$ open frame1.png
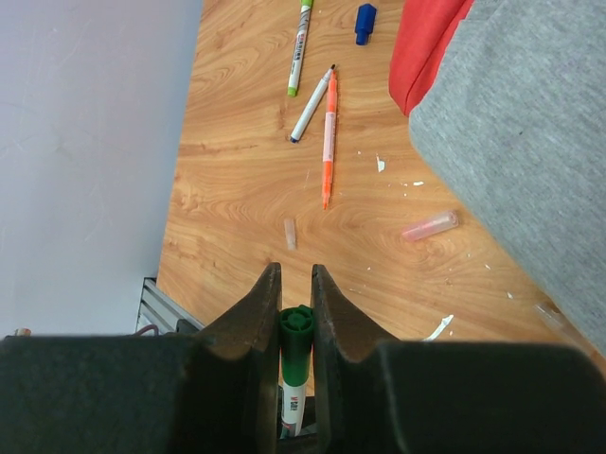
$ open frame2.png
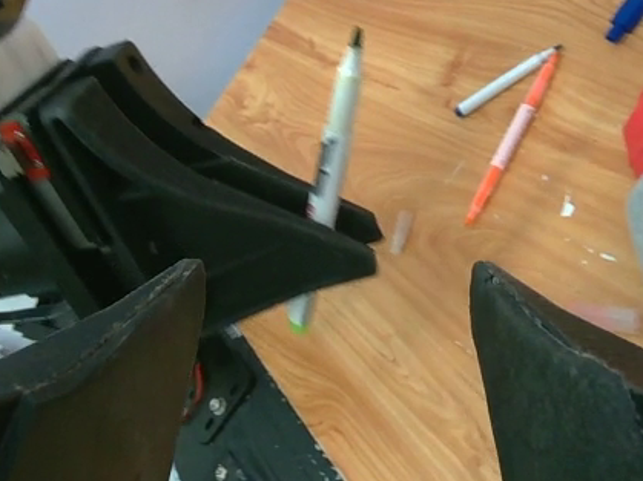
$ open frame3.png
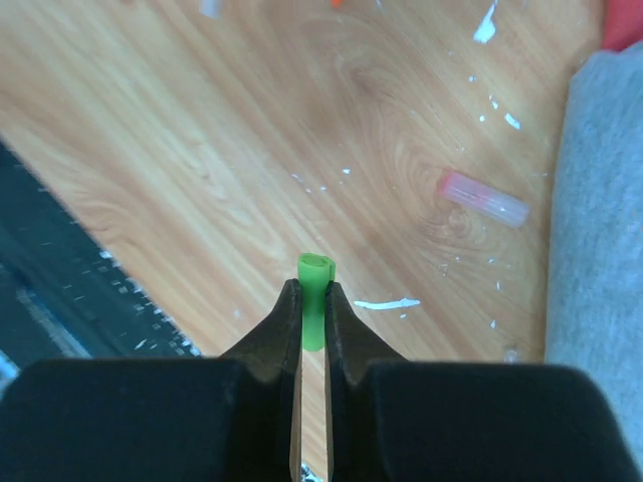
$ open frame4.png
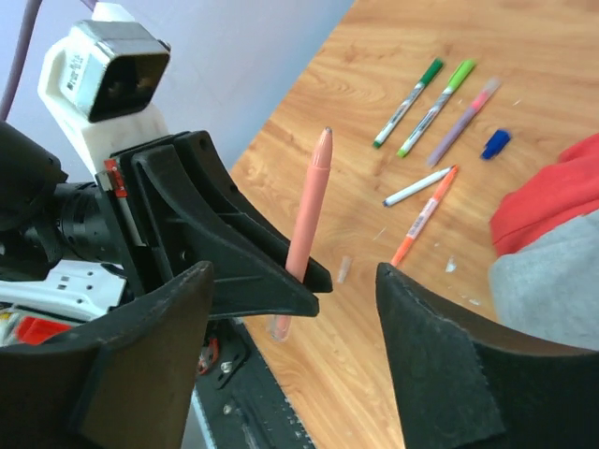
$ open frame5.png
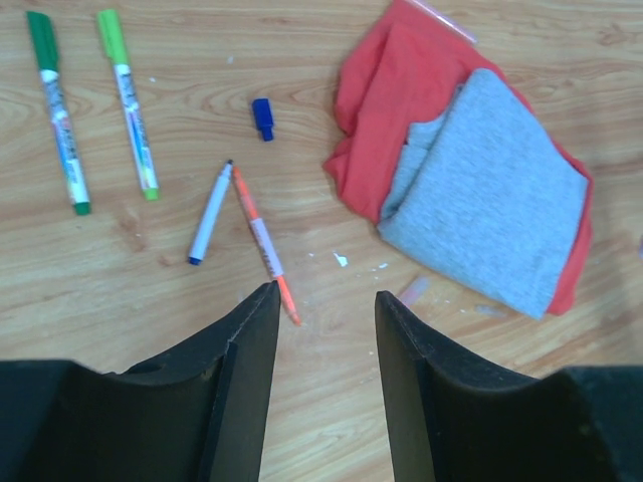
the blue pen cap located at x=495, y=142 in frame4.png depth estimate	37 centimeters
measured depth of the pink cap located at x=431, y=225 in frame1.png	25 centimeters
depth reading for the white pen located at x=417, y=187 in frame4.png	41 centimeters
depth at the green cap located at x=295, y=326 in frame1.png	12 centimeters
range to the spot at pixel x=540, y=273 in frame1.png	18 centimeters
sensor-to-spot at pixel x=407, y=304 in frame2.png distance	42 centimeters
